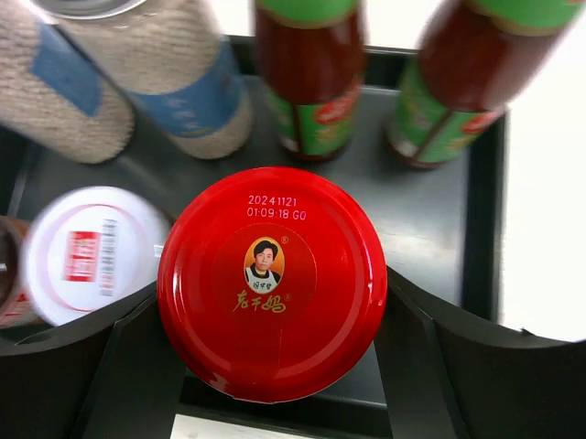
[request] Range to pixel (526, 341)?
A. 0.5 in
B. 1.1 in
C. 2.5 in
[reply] C
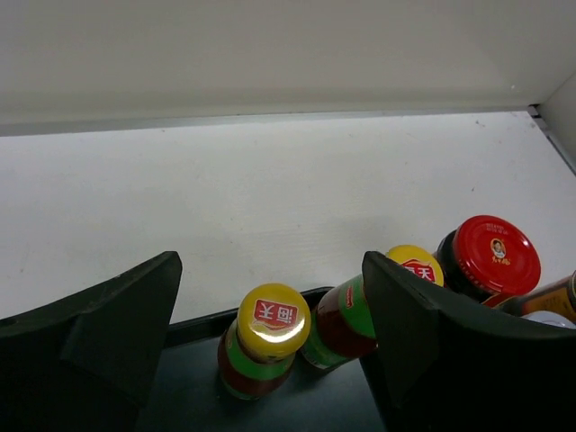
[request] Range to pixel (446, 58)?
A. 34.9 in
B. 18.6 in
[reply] B
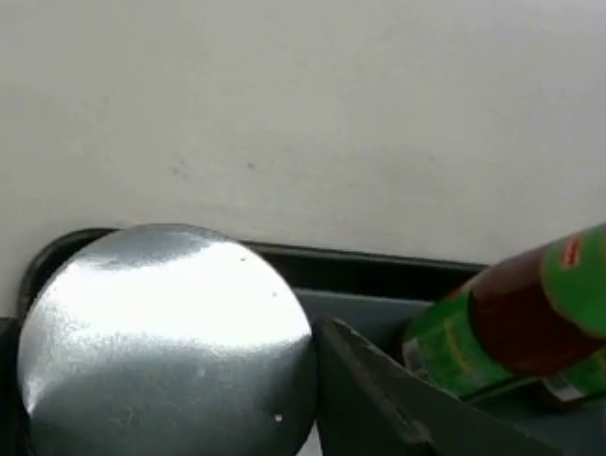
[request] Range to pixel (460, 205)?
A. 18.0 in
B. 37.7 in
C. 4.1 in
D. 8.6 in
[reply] A
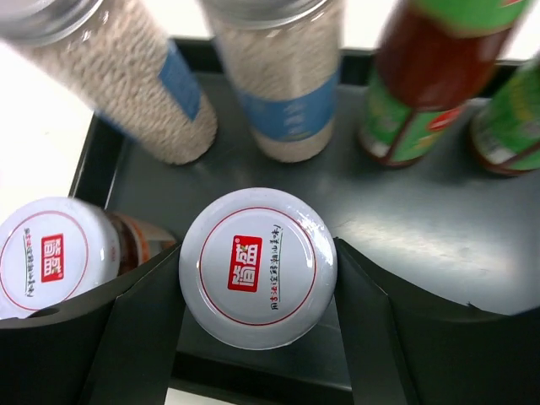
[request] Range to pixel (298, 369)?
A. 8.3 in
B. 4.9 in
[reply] A
